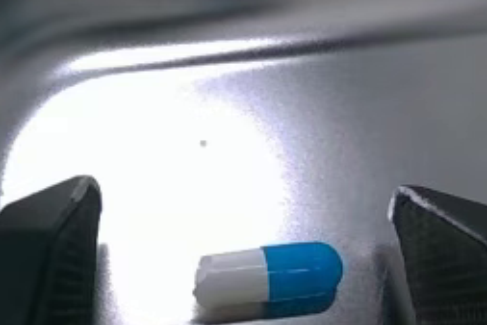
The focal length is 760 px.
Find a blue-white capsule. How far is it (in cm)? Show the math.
Location: (278, 281)
Opposite edges: (194, 288), (342, 275)
Size in pixels = sqrt((342 - 194)^2 + (288 - 275)^2) = 149 px
Actual size ≈ 2.1 cm
Distance = focal length * actual size / size in pixels = 760 * 2.1 / 149 = 10.7 cm
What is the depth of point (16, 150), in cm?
11.5
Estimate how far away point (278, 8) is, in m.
0.124
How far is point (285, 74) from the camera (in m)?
0.122
